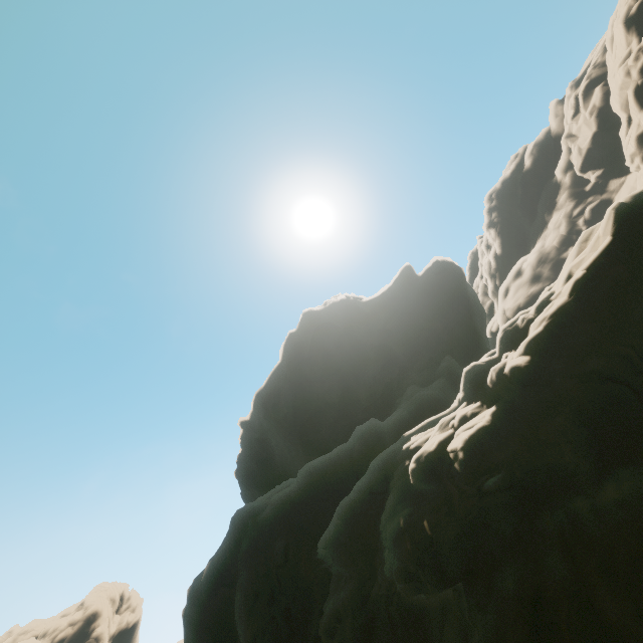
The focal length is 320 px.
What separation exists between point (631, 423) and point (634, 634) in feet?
20.4

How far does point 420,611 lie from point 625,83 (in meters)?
64.5

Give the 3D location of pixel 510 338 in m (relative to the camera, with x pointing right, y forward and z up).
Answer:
(8.64, 14.66, -0.76)

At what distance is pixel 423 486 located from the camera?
45.9 ft

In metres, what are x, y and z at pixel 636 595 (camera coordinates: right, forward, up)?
(7.96, 8.12, -6.92)

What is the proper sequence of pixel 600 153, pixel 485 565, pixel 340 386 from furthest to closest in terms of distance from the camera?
pixel 600 153 > pixel 340 386 > pixel 485 565

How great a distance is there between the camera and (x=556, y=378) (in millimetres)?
12000

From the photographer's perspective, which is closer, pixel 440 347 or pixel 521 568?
pixel 521 568

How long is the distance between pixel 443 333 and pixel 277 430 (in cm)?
2597

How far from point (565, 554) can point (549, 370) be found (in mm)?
5707

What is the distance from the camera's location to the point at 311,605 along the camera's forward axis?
18938mm

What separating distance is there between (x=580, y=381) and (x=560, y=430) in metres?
2.02

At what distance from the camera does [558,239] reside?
2689 inches

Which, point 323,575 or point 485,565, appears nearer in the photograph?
point 485,565

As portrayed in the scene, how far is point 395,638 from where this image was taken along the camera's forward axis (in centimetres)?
1355

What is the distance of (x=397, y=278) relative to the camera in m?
46.4

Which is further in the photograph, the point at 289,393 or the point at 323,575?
the point at 289,393

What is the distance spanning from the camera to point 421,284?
46.0 metres

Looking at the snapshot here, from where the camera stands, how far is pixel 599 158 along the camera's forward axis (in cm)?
6031

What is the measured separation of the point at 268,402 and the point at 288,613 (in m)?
27.4

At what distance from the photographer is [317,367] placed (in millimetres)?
41844

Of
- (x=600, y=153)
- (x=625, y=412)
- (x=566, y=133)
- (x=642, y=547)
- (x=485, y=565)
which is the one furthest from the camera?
(x=566, y=133)

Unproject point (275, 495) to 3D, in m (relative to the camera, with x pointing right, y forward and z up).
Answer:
(-3.36, 23.64, -12.82)
